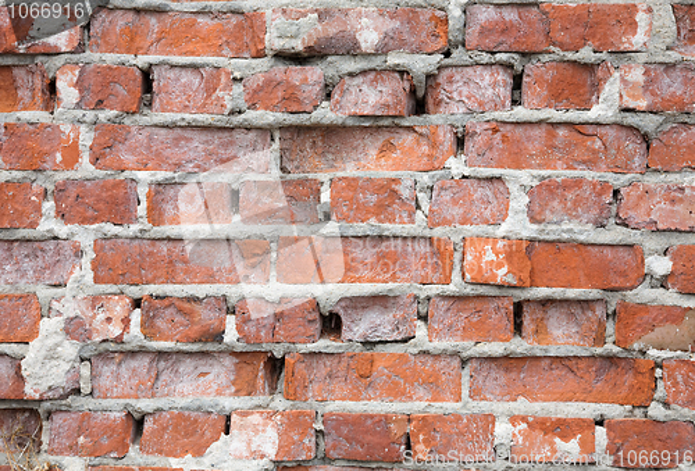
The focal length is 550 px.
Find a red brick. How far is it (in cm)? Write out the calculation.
Pixel: (181, 375)
Edge pixels: (92, 375), (274, 374)
Apparent span = sqrt((274 - 92)^2 + (375 - 374)^2) = 182 px
Actual span ≈ 25.0 cm
Depth = focal length * actual span / apparent span = 550 * 25.0 / 182 = 75.5 cm
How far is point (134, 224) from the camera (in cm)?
74.6
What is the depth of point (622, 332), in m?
0.74
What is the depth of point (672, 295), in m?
0.74
